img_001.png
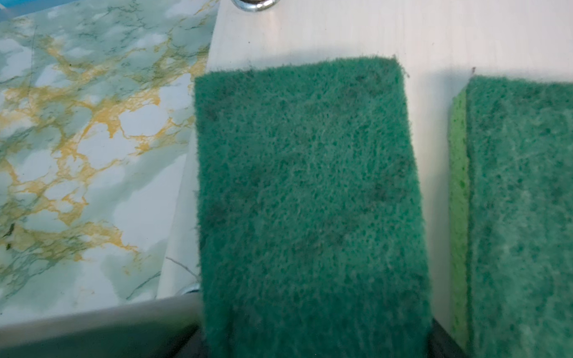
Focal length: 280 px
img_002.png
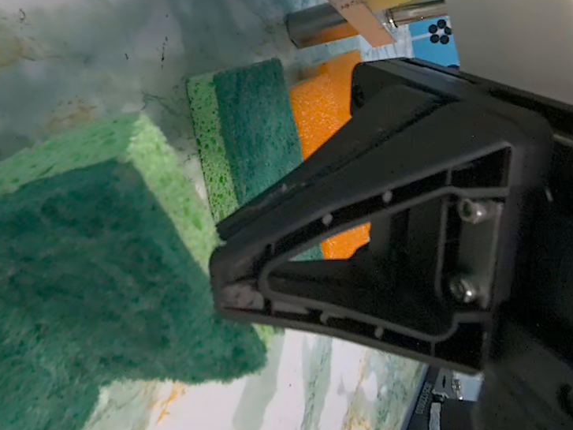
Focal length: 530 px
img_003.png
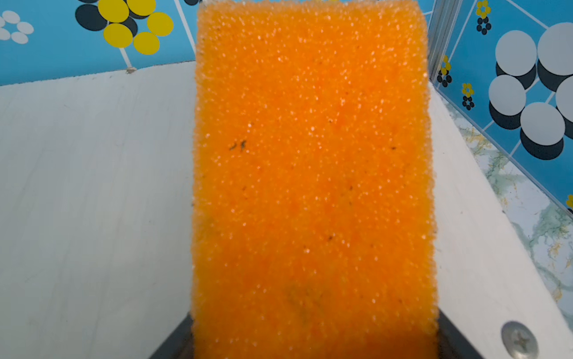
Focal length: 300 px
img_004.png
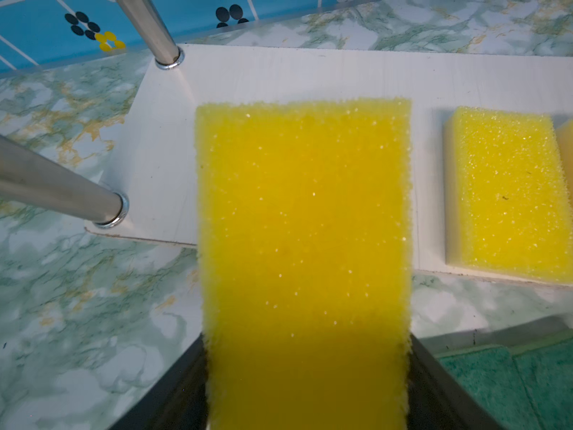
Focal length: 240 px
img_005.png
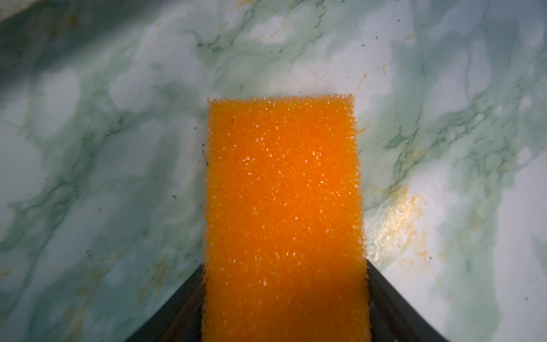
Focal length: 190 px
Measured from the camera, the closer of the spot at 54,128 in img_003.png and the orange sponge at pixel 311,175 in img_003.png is the orange sponge at pixel 311,175 in img_003.png.
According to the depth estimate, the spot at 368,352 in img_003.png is 8.1 cm from the camera.
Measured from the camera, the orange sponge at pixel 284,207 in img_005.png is 8.1 cm away.
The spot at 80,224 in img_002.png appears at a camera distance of 11.2 cm.
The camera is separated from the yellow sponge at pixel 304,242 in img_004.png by 7.6 cm.
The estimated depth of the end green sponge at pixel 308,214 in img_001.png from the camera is 8.7 cm.
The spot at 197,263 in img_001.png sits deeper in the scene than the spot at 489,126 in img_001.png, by 3.0 cm.
